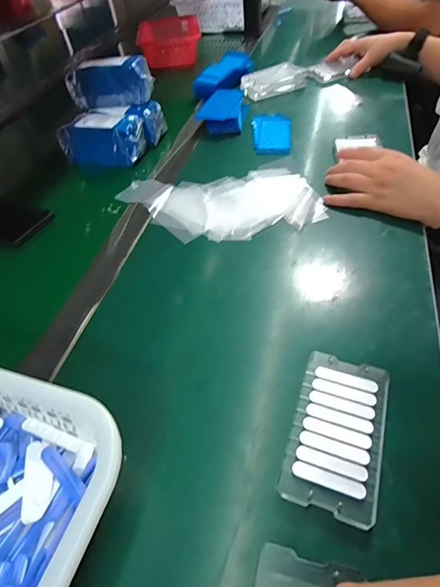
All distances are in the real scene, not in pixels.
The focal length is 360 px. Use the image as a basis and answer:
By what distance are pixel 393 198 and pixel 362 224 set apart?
46mm

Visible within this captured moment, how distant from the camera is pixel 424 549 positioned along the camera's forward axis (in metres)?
0.240

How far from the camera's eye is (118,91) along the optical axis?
0.590 meters

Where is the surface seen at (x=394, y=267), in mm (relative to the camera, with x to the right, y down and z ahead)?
(200, -29, 414)

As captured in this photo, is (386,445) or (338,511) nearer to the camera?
(338,511)

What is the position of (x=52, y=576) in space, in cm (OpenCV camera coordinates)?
(-8.5, 14.4, 18.3)

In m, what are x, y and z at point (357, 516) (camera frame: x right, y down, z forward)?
(0.096, 0.155, 0.251)

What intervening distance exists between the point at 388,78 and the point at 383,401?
0.695 meters

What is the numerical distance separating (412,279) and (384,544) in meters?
0.266

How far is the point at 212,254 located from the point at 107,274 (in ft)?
0.418

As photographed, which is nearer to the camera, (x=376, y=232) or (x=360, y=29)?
(x=376, y=232)

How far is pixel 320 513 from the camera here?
258mm

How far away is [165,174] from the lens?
1.830 feet

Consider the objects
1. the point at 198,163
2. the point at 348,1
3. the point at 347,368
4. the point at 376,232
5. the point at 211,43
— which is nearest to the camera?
the point at 347,368

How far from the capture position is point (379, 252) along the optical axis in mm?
425

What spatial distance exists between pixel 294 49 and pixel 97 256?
0.956 meters

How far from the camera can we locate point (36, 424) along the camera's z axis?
26.2cm

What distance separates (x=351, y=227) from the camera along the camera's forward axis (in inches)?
17.82

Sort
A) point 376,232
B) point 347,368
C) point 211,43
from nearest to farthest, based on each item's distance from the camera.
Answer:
1. point 347,368
2. point 376,232
3. point 211,43

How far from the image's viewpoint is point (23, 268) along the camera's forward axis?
44.6 centimetres

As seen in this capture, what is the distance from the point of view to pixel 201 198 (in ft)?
1.681

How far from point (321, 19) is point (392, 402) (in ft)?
3.653

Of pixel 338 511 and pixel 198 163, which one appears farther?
pixel 198 163
